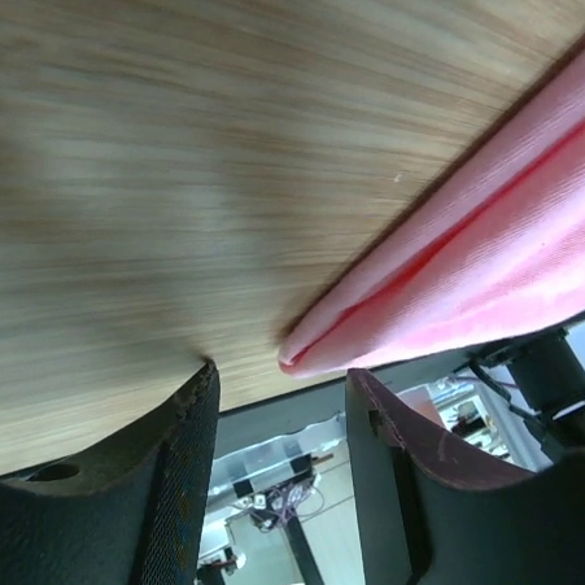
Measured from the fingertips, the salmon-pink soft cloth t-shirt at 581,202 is nine centimetres away.
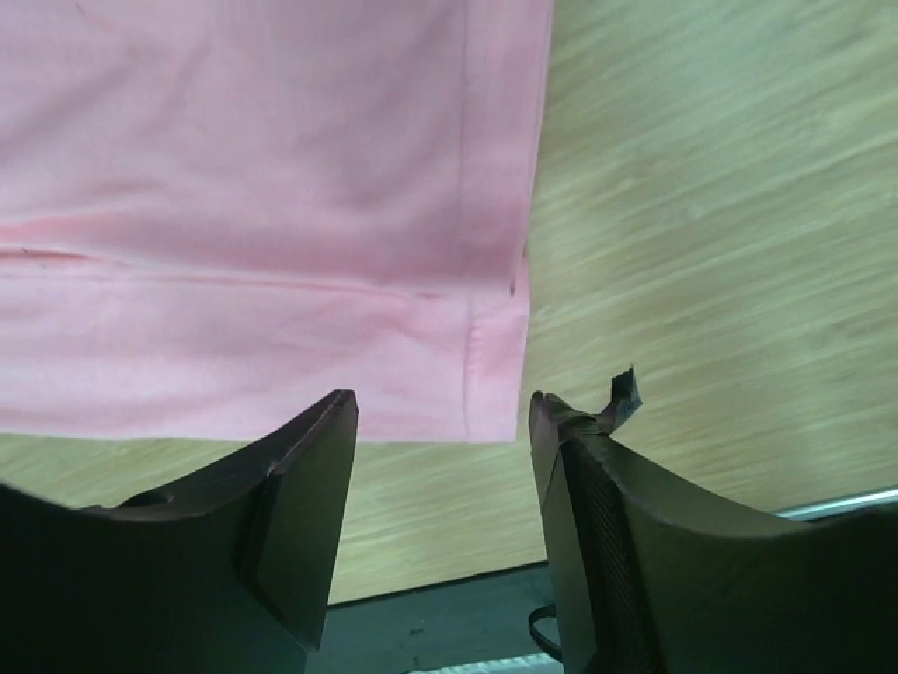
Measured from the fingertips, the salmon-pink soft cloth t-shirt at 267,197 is eleven centimetres away.
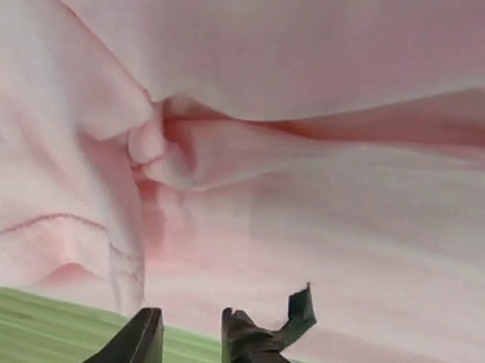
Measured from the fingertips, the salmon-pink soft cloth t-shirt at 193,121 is five centimetres away.
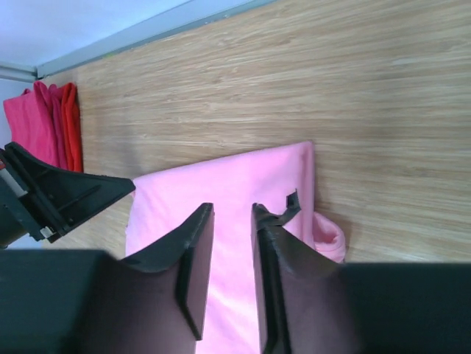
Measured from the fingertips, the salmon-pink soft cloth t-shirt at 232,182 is ten centimetres away.
